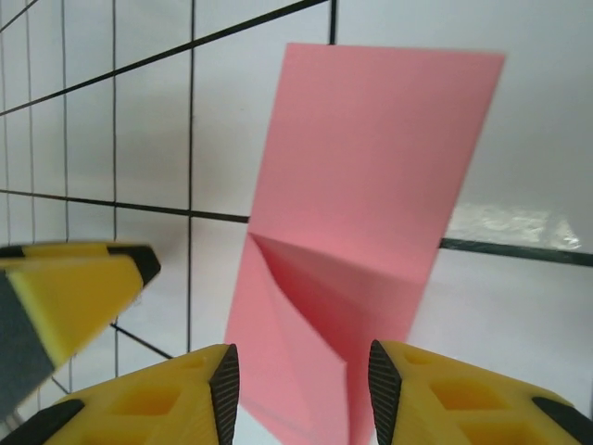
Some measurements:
1. What's the distance to the paper near [371, 176] from the camera position, in inches? Just the number.
5.8
2. Find the distance between pixel [503, 198] and the camera. In inches, please. Just the number.
4.6
3. camera distance: pixel [56, 50] less than pixel [387, 111]? Return a boolean.
false
4. I'm trying to figure out how much farther back pixel [164, 74] is than pixel [445, 311]. Any idea, in inches? Just the number.
4.1
